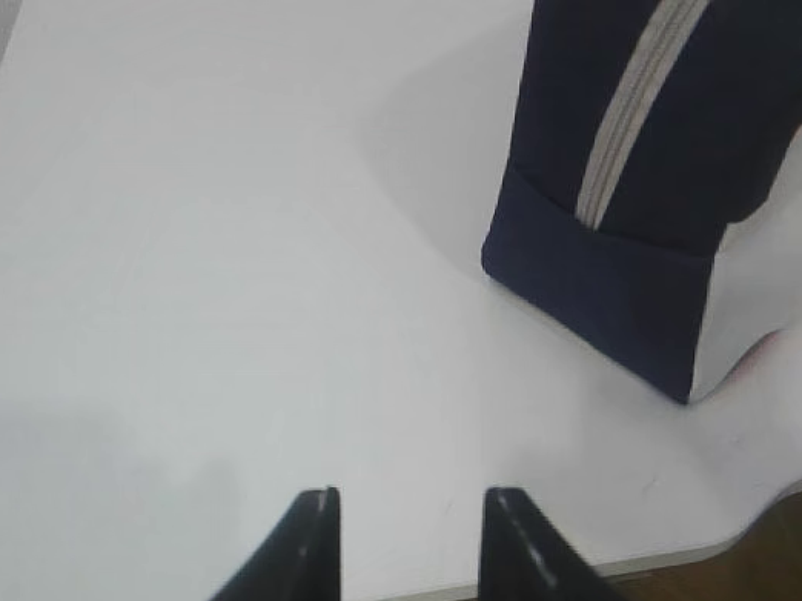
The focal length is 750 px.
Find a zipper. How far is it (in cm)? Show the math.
Location: (632, 88)
Edges: (614, 96), (648, 113)
Size in the image = √((648 - 614)² + (113 - 96)²) = 38 px
Real size ≈ 1.5 cm
Distance from the camera = focal length · real size / size in the image = 750 · 1.5 / 38 = 29.6 cm
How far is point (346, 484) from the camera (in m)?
0.38
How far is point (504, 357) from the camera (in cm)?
41.9
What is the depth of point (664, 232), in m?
0.32
